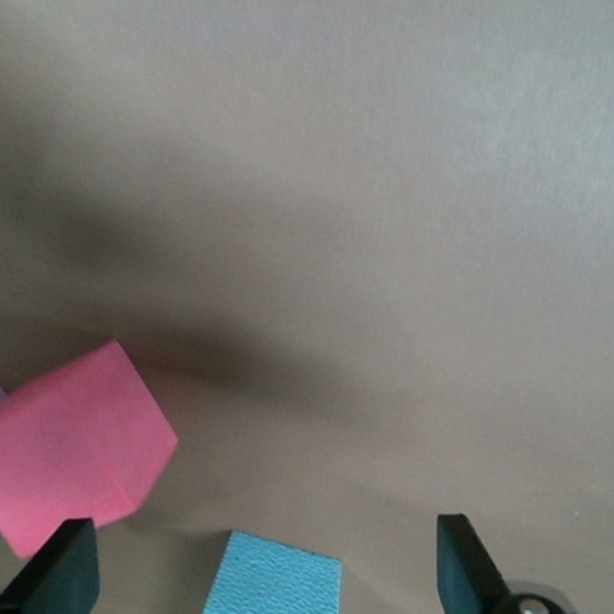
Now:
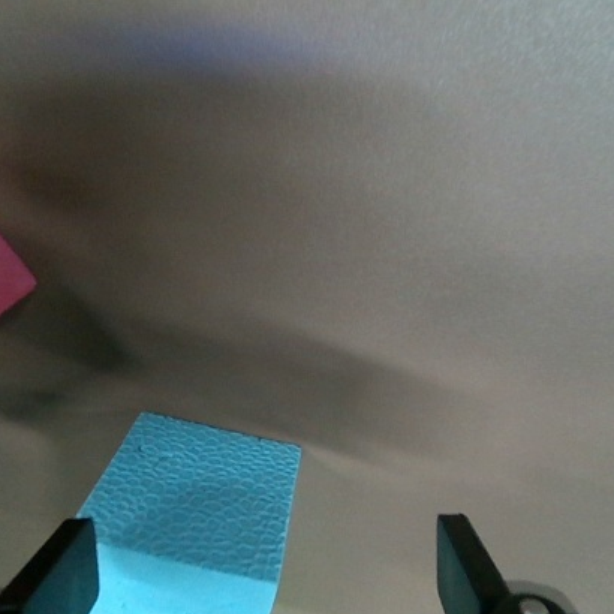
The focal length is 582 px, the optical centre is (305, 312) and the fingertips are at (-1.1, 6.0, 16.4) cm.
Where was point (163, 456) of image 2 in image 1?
[253, 563]
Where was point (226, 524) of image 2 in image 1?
[300, 612]
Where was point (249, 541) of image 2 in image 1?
out of view
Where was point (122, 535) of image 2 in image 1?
out of view
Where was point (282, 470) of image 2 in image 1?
[330, 577]
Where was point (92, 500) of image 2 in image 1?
[212, 594]
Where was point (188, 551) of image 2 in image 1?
out of view
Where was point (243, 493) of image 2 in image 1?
[307, 592]
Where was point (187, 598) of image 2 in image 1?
out of view
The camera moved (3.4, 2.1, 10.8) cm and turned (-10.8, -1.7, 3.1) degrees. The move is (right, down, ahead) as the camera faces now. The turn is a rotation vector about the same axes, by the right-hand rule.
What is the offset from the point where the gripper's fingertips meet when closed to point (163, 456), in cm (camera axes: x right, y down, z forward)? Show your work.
In image 1: (253, 563)
Lens distortion: small
Corrected for the turn = (253, 563) rotated by (10.8, 1.7, -3.1) degrees = (283, 443)
Parallax in x = 283 − 163 = 120 px
Pixels from centre = 283 − 305 = -22 px
Depth = (focal length × move right − pixels from centre × move ahead) / parallax = (582 × 3.4 − (-22) × 10.8) / 120 = (1978.8 − (-237.6)) / 120 = 2216.4 / 120 = 18.5 cm
Right of the camera = (x − centre x) × depth / focal length = (163 − 305) × 18.5 / 582 = -4.5 cm
Down from the camera = (y − centre y) × depth / focal length = (456 − 312) × 18.5 / 582 = 4.6 cm
Offset = (right, down, depth) − fingertips = (-4.5, 4.6, 18.5) − (-1.1, 6.0, 16.4) = (-3.4, -1.4, 2.1) cm
Would closing now pinch that exact spot? no
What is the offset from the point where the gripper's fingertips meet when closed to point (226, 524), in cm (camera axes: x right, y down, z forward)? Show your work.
In image 1: (300, 612)
Lens distortion: small
Corrected for the turn = (300, 612) rotated by (10.8, 1.7, -3.1) degrees = (329, 484)
Parallax in x = 329 − 226 = 103 px
Pixels from centre = 329 − 305 = 24 px
Depth = (focal length × move right − pixels from centre × move ahead) / parallax = (582 × 3.4 − 24 × 10.8) / 103 = (1978.8 − 259.2) / 103 = 1719.6 / 103 = 16.7 cm
Right of the camera = (x − centre x) × depth / focal length = (226 − 305) × 16.7 / 582 = -2.3 cm
Down from the camera = (y − centre y) × depth / focal length = (524 − 312) × 16.7 / 582 = 6.1 cm
Offset = (right, down, depth) − fingertips = (-2.3, 6.1, 16.7) − (-1.1, 6.0, 16.4) = (-1.2, 0.1, 0.3) cm
Would closing now pinch that exact spot? yes
